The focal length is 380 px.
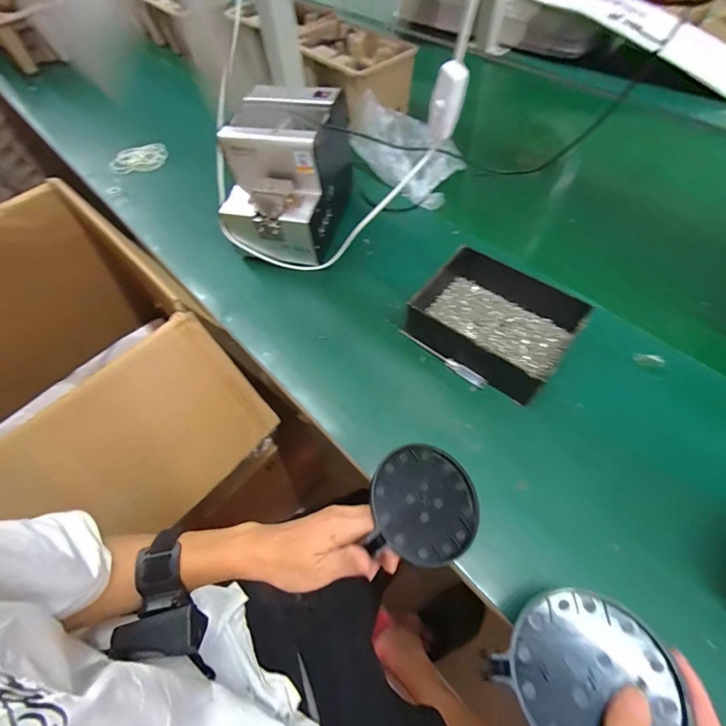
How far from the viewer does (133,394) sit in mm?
407

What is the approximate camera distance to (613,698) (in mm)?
241

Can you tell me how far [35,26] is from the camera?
0.89 metres

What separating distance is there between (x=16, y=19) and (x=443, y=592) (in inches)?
66.14

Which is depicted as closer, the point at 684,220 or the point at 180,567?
the point at 180,567

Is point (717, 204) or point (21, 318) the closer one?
point (717, 204)

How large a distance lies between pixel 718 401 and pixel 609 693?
28.1cm

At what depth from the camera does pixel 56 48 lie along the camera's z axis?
3.086 feet

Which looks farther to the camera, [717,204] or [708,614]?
[717,204]

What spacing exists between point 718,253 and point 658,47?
1.446ft

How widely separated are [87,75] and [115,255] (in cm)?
69.7

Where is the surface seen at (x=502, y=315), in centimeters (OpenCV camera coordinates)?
(16.8, -5.7, 45.4)

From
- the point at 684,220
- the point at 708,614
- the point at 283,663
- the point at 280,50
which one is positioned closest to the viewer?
the point at 708,614

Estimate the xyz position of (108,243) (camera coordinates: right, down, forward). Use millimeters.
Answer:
(-463, -217, 685)

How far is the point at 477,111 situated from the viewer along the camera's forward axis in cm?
91.9

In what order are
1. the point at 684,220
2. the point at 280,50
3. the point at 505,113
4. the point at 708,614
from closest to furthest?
the point at 708,614 < the point at 280,50 < the point at 684,220 < the point at 505,113

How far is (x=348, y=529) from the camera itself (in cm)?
32.2

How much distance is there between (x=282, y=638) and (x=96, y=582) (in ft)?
0.73

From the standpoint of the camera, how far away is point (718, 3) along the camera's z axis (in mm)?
1321

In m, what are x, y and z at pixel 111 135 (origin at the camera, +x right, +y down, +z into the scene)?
(-0.761, -0.691, 1.142)

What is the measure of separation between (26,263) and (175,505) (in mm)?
498

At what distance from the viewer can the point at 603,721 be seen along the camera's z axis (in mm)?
234

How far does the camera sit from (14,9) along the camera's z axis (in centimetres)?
84.6
